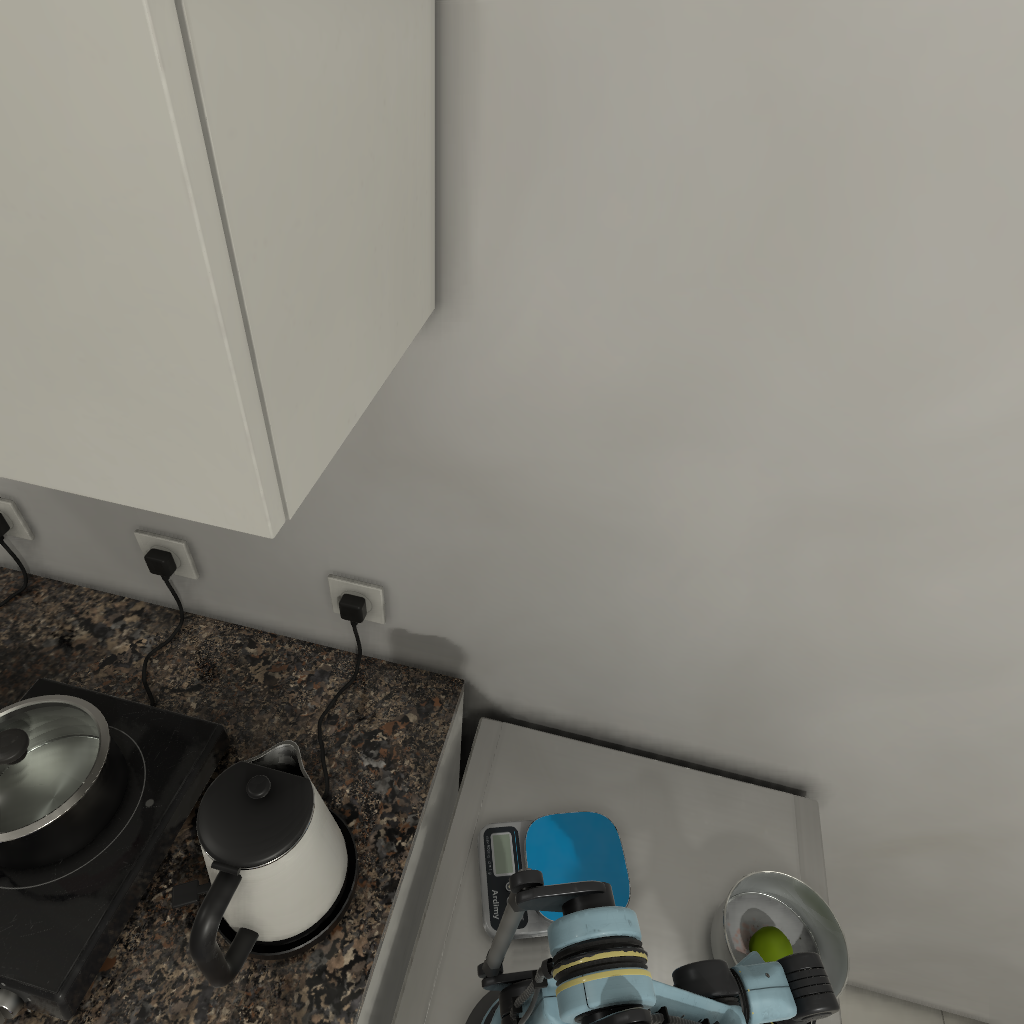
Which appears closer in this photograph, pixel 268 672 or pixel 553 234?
pixel 553 234

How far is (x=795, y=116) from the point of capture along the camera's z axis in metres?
0.493

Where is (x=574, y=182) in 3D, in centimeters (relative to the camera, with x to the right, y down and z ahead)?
(5.2, -27.2, 55.7)

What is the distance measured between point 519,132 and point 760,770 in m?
0.982

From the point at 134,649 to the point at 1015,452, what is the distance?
1.204m

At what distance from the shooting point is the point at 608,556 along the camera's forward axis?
0.838m

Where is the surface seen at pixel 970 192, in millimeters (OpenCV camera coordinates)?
(340, -237, 500)

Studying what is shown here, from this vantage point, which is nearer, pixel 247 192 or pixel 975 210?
pixel 247 192

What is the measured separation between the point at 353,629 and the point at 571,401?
0.532m

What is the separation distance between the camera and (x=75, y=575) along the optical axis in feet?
3.788

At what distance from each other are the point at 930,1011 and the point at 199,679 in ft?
5.961

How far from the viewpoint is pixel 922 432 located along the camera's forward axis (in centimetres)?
63.5

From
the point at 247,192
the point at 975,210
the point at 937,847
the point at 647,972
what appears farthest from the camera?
the point at 937,847

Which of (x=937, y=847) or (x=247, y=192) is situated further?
(x=937, y=847)

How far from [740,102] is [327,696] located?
0.932 meters

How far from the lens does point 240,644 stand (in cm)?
111.1

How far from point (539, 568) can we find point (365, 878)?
45.9 cm

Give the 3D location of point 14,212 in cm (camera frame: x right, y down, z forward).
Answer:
(-22.5, -13.6, 30.5)

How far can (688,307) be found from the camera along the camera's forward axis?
1.987ft

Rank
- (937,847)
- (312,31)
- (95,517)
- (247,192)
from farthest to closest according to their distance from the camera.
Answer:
(937,847), (95,517), (312,31), (247,192)

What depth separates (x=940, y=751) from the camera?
0.948 metres

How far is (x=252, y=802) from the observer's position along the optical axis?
2.338 ft

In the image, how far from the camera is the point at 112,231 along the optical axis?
0.301m
